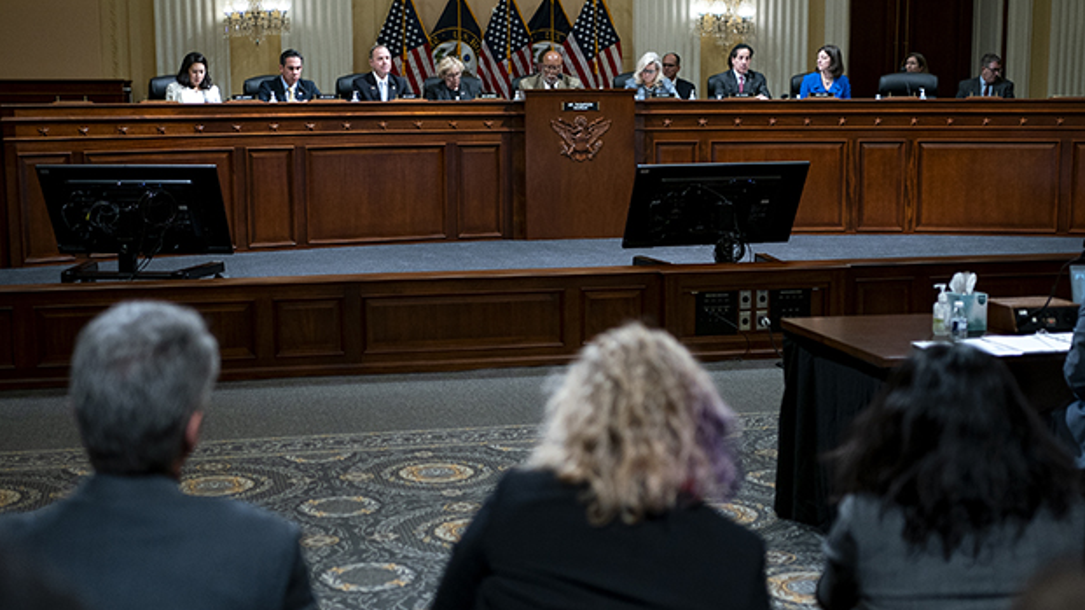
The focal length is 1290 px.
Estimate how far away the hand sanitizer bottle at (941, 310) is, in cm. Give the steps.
Endpoints: (942, 283), (941, 337)
Real size ~ 19.1 cm
Apparent size = sqrt((942 - 941)**2 + (337 - 283)**2) = 54 px
Depth = focal length * real size / apparent size = 1290 * 19.1 / 54 = 456.3 cm
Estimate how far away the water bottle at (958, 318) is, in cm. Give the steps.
Endpoints: (956, 300), (960, 341)
Real size ~ 14.5 cm
Apparent size = sqrt((960 - 956)**2 + (341 - 300)**2) = 41 px
Depth = focal length * real size / apparent size = 1290 * 14.5 / 41 = 456.2 cm
